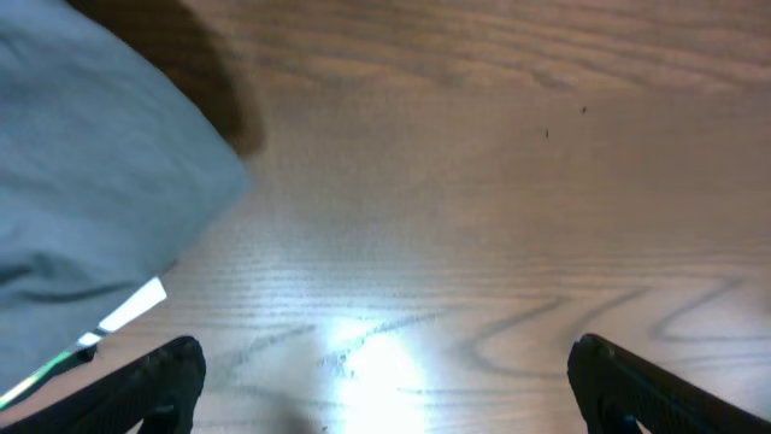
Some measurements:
In order to align with the grey cloth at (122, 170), should the arm translate left or right? Answer: Left.
Along the gripper's pointing direction, how far is the fingertip plane from the grey cloth? Answer: 95 mm.
